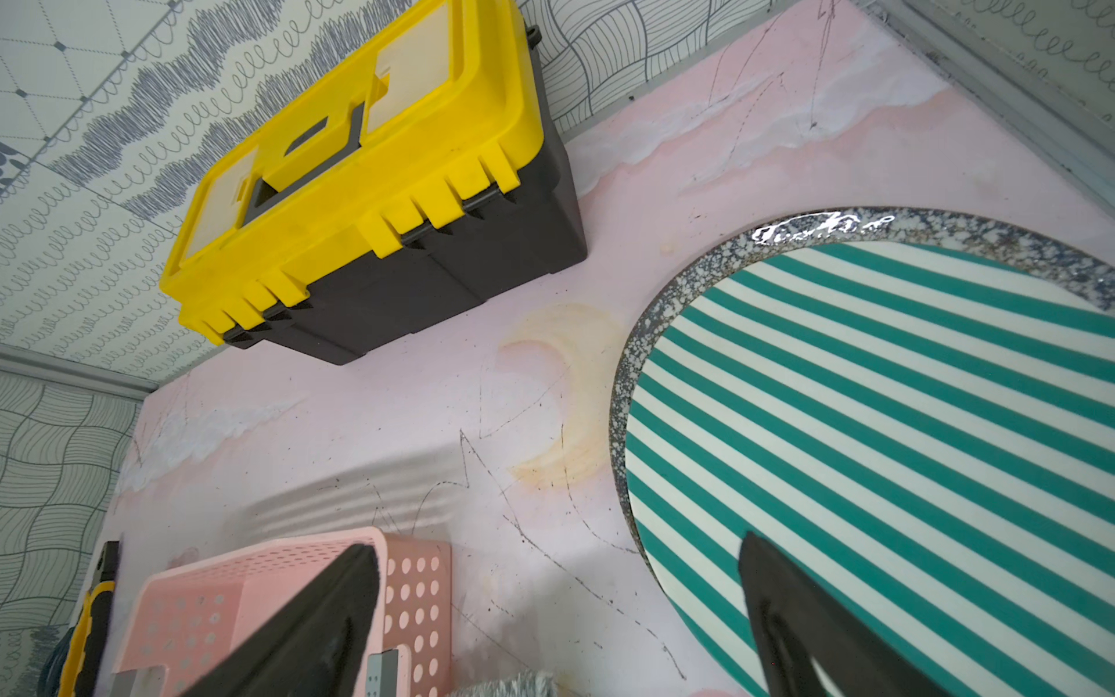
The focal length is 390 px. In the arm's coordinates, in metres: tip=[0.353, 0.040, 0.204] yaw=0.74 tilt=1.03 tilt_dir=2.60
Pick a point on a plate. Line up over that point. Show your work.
Plate: at (875, 422)
Where the gripper would land: (677, 569)
Error right in the picture ≈ 0.117 m
Error up in the picture ≈ 0.069 m
Picture right, in the arm's axes = (cos(yaw), sin(yaw)) = (cos(0.74), sin(0.74)) = (0.738, 0.674)
Picture up, in the arm's axes = (-sin(yaw), cos(yaw)) = (-0.674, 0.738)
Move = error right · picture right + error up · picture up = 0.117 · (0.738, 0.674) + 0.069 · (-0.674, 0.738) = (0.040, 0.130) m
New position = tip + move = (0.353, 0.040) + (0.040, 0.130) = (0.393, 0.170) m
Length of the move = √(0.040² + 0.130²) = 0.136 m
Lined up before the move (within 0.02 m)? 0.136 ≥ 0.02, so no
